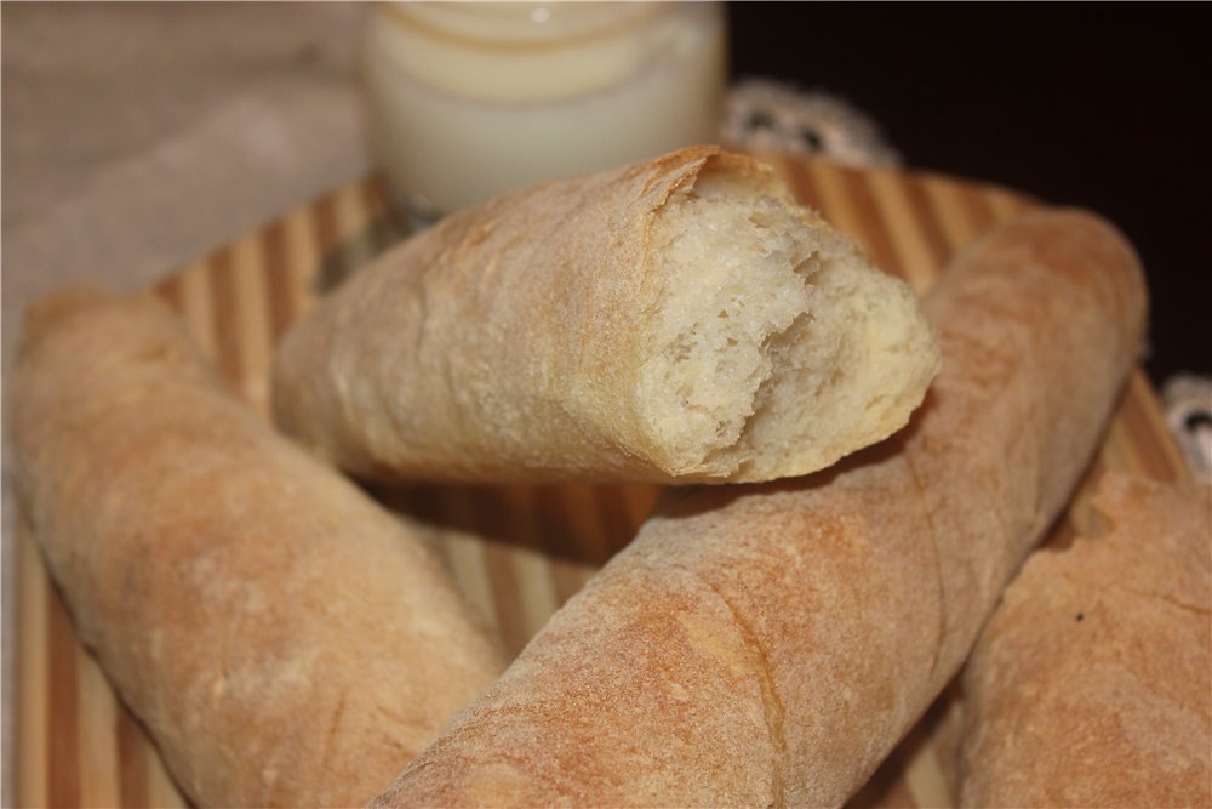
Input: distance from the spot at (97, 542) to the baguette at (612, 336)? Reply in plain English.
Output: 14.1 cm
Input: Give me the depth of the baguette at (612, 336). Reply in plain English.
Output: Somewhere near 35.7 cm.
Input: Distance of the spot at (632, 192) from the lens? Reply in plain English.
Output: About 36.4 cm from the camera.
